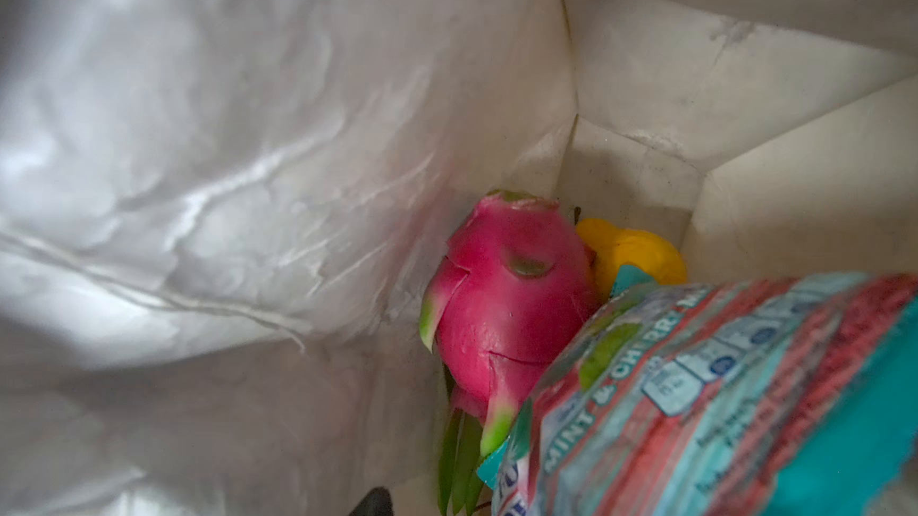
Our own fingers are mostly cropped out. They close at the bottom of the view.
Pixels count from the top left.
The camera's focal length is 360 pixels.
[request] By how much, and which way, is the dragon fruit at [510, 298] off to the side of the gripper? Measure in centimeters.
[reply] 0.3cm right
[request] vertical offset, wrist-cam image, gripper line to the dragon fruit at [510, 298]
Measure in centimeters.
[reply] 1.8cm up
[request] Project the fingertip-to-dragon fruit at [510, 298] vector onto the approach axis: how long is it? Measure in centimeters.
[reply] 8.0cm
